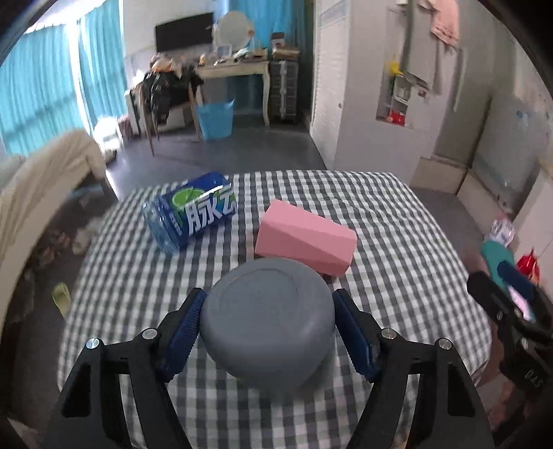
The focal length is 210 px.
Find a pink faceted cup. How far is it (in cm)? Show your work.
Location: (305, 238)
Edge pixels: (260, 225), (353, 253)
Size in the image = √((353 − 260)² + (253 − 225)²) = 97 px
True size ≈ 9.7 cm
Depth = focal length × true size / size in the image = 210 × 9.7 / 97 = 21.0 cm
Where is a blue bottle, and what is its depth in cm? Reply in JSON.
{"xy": [191, 216], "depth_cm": 23.1}
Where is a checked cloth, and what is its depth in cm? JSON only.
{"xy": [397, 235], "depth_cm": 27.5}
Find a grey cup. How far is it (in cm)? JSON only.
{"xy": [268, 323], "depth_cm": 8.5}
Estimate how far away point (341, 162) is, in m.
1.155
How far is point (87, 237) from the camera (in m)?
0.923
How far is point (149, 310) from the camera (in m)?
0.199
